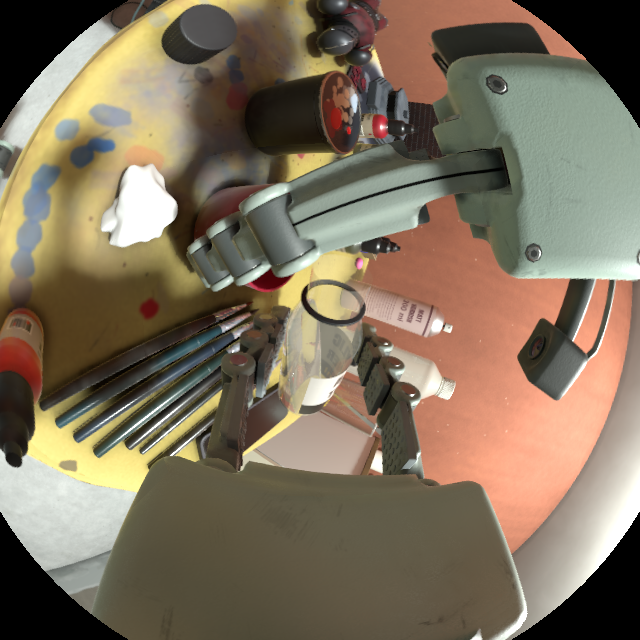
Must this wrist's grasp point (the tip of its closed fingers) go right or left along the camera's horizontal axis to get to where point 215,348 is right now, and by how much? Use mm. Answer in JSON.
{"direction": "left", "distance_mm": 78}

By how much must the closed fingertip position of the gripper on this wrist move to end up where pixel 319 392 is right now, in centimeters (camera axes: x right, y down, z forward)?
(-0.2, 4.0, 0.9)

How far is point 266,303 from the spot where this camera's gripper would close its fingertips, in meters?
0.08

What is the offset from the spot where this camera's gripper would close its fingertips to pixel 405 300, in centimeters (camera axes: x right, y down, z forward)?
(13.2, -4.4, 18.4)

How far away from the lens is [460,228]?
1.00 meters

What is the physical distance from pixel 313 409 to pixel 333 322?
10.6 centimetres

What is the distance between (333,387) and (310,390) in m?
0.02

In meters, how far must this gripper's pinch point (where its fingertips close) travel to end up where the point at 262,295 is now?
0.08

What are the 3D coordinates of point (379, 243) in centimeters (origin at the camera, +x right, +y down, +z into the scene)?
(5.6, -7.3, 20.0)

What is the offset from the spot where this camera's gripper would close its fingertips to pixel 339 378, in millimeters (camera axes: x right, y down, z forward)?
(12, 28, 4)

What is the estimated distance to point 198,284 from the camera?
0.428ft

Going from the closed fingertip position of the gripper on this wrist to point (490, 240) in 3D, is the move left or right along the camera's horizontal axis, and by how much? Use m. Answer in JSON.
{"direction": "right", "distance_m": 0.042}

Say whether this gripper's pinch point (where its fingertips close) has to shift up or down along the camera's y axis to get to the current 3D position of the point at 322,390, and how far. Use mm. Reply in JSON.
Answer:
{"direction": "down", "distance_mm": 37}

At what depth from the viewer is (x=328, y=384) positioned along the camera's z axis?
15.1 cm

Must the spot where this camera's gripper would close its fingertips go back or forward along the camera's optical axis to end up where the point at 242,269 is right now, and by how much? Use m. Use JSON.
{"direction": "back", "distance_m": 0.078}

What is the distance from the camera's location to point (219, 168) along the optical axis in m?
0.11

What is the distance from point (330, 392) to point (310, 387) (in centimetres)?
2.4

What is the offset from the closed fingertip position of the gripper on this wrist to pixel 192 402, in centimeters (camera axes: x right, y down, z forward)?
(-10.4, 5.3, 0.4)

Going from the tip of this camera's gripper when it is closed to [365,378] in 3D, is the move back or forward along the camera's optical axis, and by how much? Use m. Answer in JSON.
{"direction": "back", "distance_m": 0.023}

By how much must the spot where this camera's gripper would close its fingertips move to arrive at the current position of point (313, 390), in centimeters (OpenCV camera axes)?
(-0.6, 3.7, 0.6)
